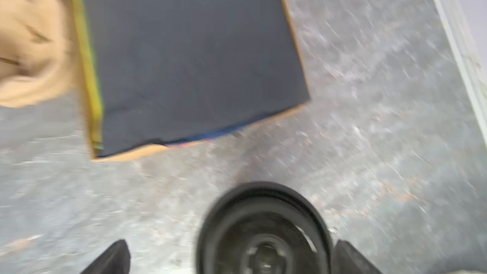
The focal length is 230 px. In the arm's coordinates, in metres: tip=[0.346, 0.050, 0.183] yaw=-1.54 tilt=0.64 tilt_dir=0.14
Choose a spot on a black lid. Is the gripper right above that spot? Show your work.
Black lid: at (264, 259)
Going straight down, the gripper lands at: (233, 226)
Gap right in the picture ≈ 0.018 m
Gap up in the picture ≈ -0.019 m
Picture right, in the arm's axes = (cos(yaw), sin(yaw)) = (cos(-1.54), sin(-1.54)) = (0.031, -1.000)
Picture up, in the arm's axes = (-sin(yaw), cos(yaw)) = (1.000, 0.031)
Move = gap right · picture right + gap up · picture up = 0.018 · (0.031, -1.000) + (-0.019) · (1.000, 0.031) = (-0.018, -0.019) m
Target = tip + move = (0.346, 0.050) + (-0.018, -0.019) = (0.328, 0.031) m
Distance to move = √((-0.018)² + (-0.019)²) = 0.026 m
Lined up (within 0.02 m)? 0.026 ≥ 0.02, so no
